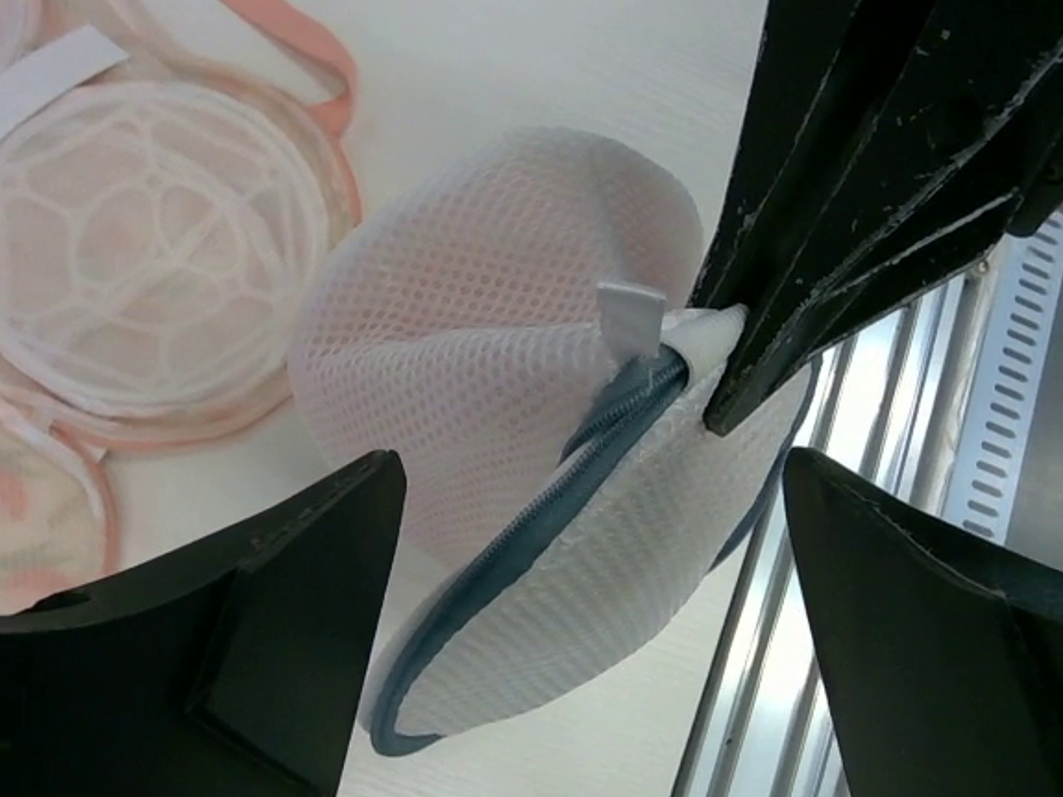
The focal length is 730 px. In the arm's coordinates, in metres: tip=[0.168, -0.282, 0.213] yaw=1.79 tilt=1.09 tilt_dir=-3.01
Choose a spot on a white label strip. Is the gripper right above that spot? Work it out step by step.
White label strip: pixel (82, 52)
Where the gripper would land: (590, 469)
Offset right in the image ≈ -0.206 m
Offset up in the image ≈ 0.196 m
Image right, in the arm's axes = (cos(yaw), sin(yaw)) = (cos(1.79), sin(1.79)) = (-0.217, 0.976)
Image up, in the arm's axes = (-sin(yaw), cos(yaw)) = (-0.976, -0.217)
Move = offset right × image right + offset up × image up = -0.206 × (-0.217, 0.976) + 0.196 × (-0.976, -0.217) = (-0.147, -0.244) m
Goal = tip + move = (0.168, -0.282) + (-0.147, -0.244) = (0.021, -0.526) m
Distance to move = √((-0.147)² + (-0.244)²) = 0.285 m
Lined up (within 0.02 m)? 0.285 ≥ 0.02, so no
